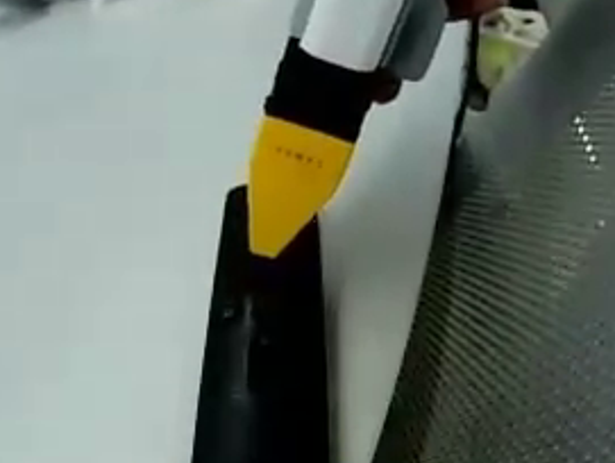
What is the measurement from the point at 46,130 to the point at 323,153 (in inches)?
8.17

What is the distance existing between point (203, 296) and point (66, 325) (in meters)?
0.05

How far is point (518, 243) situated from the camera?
0.577 ft

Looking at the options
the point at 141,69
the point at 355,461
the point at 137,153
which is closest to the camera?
the point at 355,461

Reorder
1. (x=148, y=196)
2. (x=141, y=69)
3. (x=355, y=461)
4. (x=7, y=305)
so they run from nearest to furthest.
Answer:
(x=355, y=461), (x=7, y=305), (x=148, y=196), (x=141, y=69)

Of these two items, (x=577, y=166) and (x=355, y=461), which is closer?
(x=355, y=461)

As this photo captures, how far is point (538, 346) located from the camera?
0.471ft

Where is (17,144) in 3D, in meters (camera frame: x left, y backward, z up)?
(0.169, -0.240, 0.052)

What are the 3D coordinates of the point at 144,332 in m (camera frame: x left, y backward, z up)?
(0.057, -0.158, -0.035)

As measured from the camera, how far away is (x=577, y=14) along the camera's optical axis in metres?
0.17

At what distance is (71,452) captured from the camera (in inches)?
4.85

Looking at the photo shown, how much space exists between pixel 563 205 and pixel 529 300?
38 mm

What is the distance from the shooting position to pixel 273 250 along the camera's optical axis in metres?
0.14

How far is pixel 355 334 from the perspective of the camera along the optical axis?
0.533ft

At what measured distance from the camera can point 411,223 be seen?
0.672 ft

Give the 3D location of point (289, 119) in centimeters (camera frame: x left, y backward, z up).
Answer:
(0.4, -11.8, 2.8)

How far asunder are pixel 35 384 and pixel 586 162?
0.21 m

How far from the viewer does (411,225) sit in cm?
20.3

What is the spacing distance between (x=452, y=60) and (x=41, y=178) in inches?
11.61

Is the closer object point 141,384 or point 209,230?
point 141,384

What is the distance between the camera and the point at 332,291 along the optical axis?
0.577 ft

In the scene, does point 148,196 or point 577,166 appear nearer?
point 577,166

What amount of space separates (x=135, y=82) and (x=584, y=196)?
26.9cm
